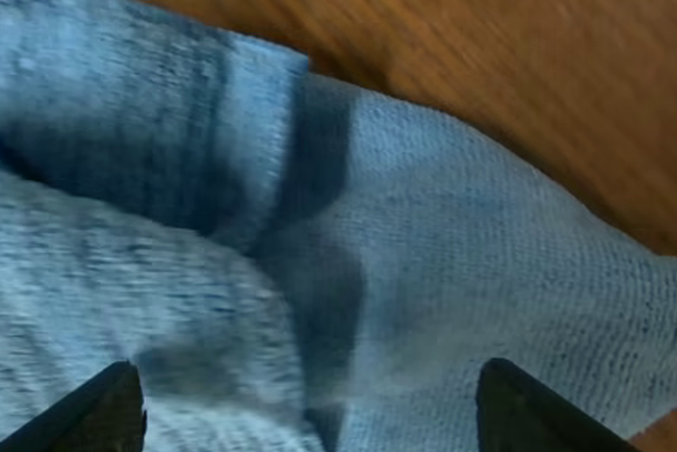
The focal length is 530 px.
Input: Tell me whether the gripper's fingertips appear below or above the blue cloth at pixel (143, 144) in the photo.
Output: The gripper's fingertips appear below the blue cloth at pixel (143, 144) in the photo.
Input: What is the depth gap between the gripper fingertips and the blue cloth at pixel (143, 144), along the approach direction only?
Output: The blue cloth at pixel (143, 144) is 5 centimetres ahead.
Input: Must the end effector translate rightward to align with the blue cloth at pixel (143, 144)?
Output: no
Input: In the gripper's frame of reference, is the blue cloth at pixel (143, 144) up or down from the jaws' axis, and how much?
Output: The gripper's vertical error to the blue cloth at pixel (143, 144), expressed in its own frame, is 3 centimetres up.
